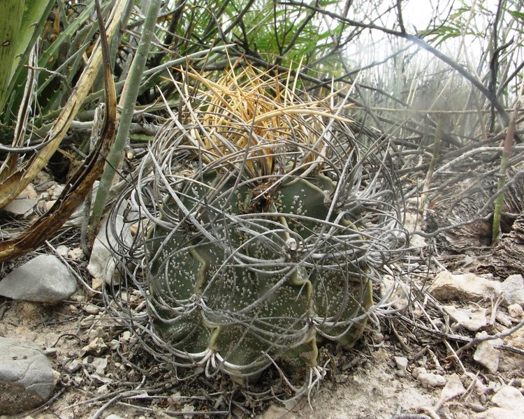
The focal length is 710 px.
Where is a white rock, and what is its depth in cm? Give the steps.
Location: (105, 252)
Edge pixels: (98, 277), (119, 215)
Apparent span = √((119 − 98)² + (277 − 215)²) = 65 px
Physical span ≈ 4.7 cm
Depth = focal length × physical span / apparent span = 710 × 4.7 / 65 = 51.3 cm
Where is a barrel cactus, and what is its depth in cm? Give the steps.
Location: (259, 228)
Edge pixels: (248, 65), (265, 367)
Apparent span = √((265 − 248)² + (367 − 65)²) = 302 px
Physical span ≈ 17.2 cm
Depth = focal length × physical span / apparent span = 710 × 17.2 / 302 = 40.4 cm
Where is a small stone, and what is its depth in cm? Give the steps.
Location: (463, 287)
Edge pixels: (430, 285), (499, 289)
Apparent span = √((499 − 430)² + (289 − 285)²) = 69 px
Physical span ≈ 5.0 cm
Depth = focal length × physical span / apparent span = 710 × 5.0 / 69 = 51.4 cm
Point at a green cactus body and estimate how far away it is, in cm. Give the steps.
Location: (256, 273)
Edge pixels: (151, 258), (371, 290)
Apparent span = √((371 − 151)² + (290 − 258)²) = 222 px
Physical span ≈ 12.6 cm
Depth = focal length × physical span / apparent span = 710 × 12.6 / 222 = 40.3 cm
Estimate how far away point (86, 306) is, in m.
0.492
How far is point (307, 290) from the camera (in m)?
0.389
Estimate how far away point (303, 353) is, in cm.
39.6
